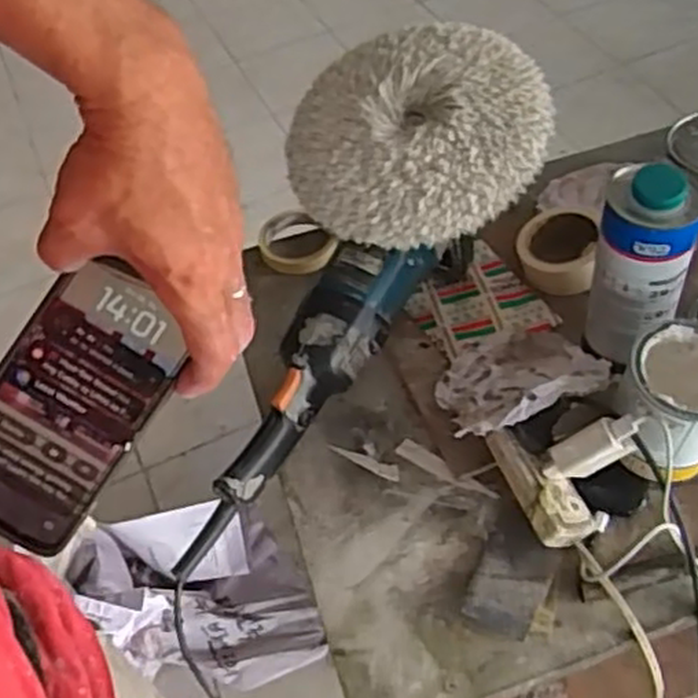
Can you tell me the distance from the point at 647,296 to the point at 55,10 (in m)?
0.590

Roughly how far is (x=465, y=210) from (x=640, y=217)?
0.154 metres

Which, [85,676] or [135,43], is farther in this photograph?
[85,676]

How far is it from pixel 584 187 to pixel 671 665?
26.74 inches

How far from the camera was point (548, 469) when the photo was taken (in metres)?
0.742

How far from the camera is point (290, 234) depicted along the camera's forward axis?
106.4 centimetres

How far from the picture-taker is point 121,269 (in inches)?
17.47

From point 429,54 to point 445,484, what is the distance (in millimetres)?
430

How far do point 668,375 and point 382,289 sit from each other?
0.279 metres

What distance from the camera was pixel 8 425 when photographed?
45.0cm

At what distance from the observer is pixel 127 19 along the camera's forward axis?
34.4 centimetres

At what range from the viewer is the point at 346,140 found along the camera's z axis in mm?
804

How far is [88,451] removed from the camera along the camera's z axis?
1.503 feet

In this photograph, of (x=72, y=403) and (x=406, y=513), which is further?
(x=406, y=513)

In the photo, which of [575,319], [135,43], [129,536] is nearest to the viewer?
[135,43]

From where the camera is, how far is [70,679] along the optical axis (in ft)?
1.355

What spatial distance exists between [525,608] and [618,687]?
549 mm

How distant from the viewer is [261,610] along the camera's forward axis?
1.413 m

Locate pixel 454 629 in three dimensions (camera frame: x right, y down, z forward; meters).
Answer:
(0.090, 0.239, 0.710)

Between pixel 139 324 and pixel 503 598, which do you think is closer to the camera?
pixel 139 324

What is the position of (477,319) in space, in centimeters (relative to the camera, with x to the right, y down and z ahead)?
(14.3, -3.3, 92.0)

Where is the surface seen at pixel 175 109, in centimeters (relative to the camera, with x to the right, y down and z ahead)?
(-7.4, -10.3, 35.6)

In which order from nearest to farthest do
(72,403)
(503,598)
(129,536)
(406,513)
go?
1. (72,403)
2. (503,598)
3. (406,513)
4. (129,536)
